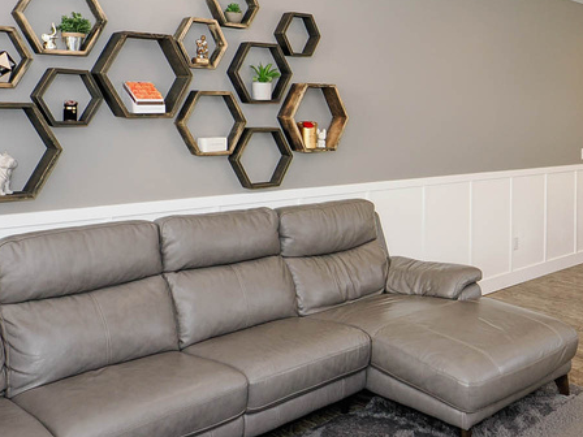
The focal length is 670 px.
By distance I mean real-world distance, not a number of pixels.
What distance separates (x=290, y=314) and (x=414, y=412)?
81cm

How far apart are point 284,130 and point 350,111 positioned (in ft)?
2.07

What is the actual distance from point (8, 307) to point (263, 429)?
1.18 metres

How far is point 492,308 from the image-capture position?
11.9ft

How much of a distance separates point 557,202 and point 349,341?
13.1ft

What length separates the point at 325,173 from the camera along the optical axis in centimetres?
453

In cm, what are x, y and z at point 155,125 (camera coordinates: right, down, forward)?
(-73, -53, 376)

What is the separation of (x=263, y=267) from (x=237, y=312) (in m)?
0.32

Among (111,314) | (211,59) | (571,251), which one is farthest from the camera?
(571,251)

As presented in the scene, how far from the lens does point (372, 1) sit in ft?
15.1

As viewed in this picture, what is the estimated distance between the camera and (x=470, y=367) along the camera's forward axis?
9.86 feet

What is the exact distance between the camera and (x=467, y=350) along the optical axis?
3103 millimetres

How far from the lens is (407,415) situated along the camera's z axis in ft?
11.4

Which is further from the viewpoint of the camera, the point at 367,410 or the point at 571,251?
the point at 571,251

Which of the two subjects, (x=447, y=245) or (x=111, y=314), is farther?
(x=447, y=245)

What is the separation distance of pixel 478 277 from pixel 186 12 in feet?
7.60

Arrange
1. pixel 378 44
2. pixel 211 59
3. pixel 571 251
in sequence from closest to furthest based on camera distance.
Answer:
pixel 211 59
pixel 378 44
pixel 571 251

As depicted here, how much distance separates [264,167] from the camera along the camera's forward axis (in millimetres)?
4252

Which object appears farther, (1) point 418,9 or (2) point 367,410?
(1) point 418,9

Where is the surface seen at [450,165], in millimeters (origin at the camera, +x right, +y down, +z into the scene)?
(1313, -434, 5330)

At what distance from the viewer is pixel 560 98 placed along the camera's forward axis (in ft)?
20.7

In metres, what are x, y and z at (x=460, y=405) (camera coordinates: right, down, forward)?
(0.75, 0.81, 2.99)

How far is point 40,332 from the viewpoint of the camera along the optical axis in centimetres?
295
